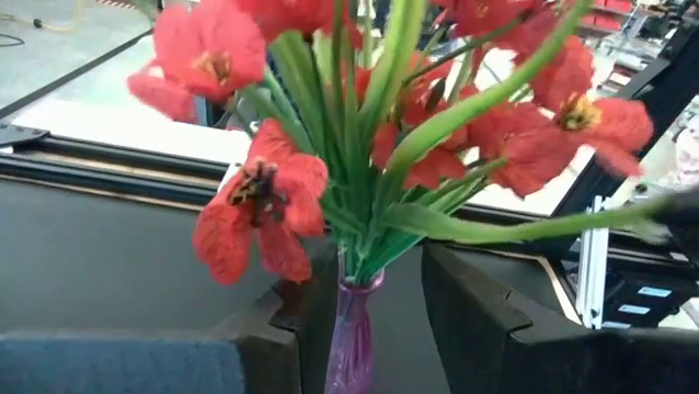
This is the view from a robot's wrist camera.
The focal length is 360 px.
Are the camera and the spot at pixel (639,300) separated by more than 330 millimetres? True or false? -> true
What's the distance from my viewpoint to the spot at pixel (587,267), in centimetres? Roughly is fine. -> 41 centimetres
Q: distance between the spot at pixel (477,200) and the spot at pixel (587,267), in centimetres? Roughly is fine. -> 16 centimetres
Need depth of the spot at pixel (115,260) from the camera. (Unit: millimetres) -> 352 millimetres
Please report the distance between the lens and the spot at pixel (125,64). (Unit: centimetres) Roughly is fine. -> 263 centimetres
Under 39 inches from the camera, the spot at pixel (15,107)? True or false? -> false
